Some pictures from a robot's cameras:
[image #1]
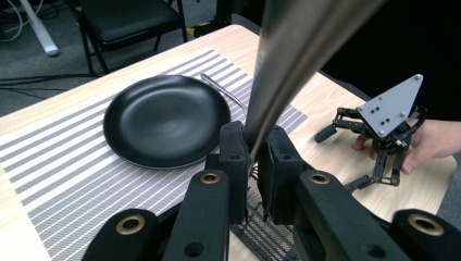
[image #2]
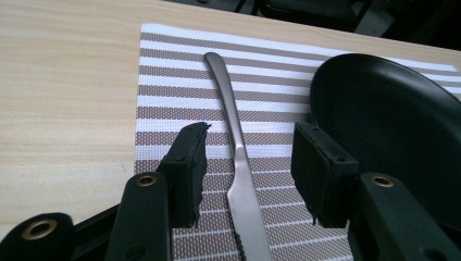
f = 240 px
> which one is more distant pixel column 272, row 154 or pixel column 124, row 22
Pixel column 124, row 22.
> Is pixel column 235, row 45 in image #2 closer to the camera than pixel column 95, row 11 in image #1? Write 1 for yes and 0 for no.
1
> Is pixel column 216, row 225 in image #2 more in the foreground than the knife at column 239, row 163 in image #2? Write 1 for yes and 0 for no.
1
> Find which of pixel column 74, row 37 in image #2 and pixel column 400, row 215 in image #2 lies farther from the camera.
Pixel column 74, row 37 in image #2.
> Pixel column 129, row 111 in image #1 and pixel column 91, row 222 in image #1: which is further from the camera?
Pixel column 129, row 111 in image #1.
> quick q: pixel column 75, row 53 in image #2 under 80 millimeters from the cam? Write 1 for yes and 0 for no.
0
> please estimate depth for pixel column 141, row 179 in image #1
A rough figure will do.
About 356 millimeters.
